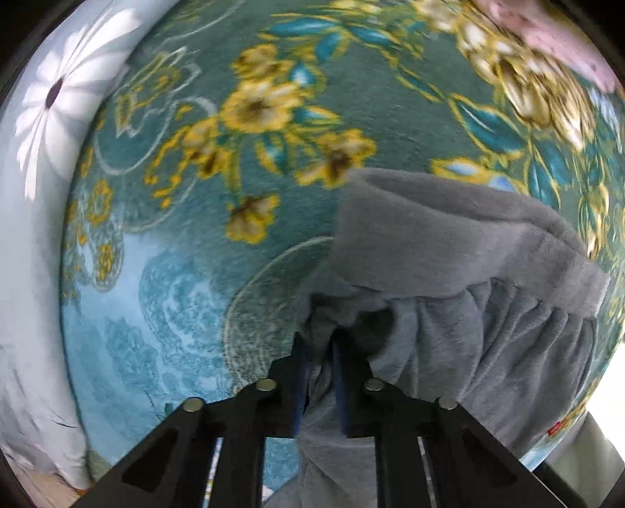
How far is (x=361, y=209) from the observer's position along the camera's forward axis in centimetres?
9.8

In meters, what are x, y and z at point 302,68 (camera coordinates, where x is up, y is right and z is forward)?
(0.121, -0.006, 0.104)

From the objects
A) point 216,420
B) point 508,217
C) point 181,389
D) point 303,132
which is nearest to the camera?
point 216,420

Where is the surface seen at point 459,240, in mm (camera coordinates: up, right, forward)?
(14, 65, 92)

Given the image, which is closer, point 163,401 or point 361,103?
point 361,103

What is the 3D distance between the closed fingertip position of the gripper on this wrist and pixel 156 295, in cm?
11.5

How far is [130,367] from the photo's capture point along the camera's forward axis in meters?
0.166

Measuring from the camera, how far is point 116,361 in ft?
0.551

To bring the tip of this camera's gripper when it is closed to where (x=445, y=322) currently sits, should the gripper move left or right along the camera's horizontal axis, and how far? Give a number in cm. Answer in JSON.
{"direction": "right", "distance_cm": 6.8}

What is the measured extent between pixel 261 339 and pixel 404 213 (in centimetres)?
11.0

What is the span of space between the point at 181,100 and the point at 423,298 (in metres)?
0.192

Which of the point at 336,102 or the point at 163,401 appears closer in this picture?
the point at 336,102

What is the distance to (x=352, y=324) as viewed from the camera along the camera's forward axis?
117mm

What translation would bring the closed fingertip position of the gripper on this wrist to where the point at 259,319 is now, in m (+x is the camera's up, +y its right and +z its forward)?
(0.008, -0.033, 0.012)

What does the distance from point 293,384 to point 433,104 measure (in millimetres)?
164

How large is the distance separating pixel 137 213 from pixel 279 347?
0.135 metres

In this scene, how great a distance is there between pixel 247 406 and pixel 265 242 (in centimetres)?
8.7

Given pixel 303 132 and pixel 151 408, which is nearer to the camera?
pixel 303 132

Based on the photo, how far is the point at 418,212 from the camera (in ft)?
0.295

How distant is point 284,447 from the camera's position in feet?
0.560

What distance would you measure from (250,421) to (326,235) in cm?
9.6

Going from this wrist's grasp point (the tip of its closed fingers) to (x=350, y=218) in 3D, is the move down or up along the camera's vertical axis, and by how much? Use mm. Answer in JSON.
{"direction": "up", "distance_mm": 60}

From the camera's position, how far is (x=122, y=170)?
0.124 meters

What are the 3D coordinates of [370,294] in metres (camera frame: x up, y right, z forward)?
(-0.010, 0.027, 0.111)

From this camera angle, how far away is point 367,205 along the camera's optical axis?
3.77 inches

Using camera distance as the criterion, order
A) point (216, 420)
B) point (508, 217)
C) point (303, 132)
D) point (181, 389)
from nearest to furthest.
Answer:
point (216, 420)
point (508, 217)
point (303, 132)
point (181, 389)

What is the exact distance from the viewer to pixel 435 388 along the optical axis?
112 millimetres
